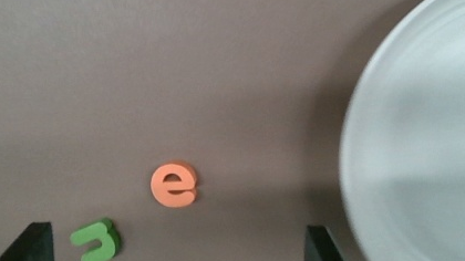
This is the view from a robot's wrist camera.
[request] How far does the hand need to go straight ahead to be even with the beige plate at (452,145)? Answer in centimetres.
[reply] 6.1 centimetres
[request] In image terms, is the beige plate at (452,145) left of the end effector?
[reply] No
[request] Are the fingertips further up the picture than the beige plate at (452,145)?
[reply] No
